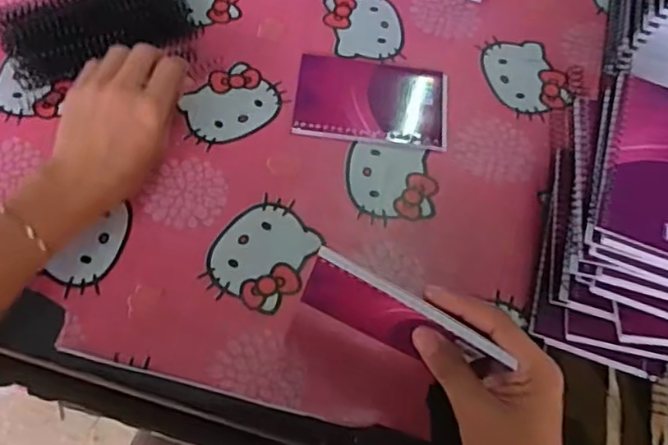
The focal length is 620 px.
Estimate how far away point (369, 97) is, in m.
0.529
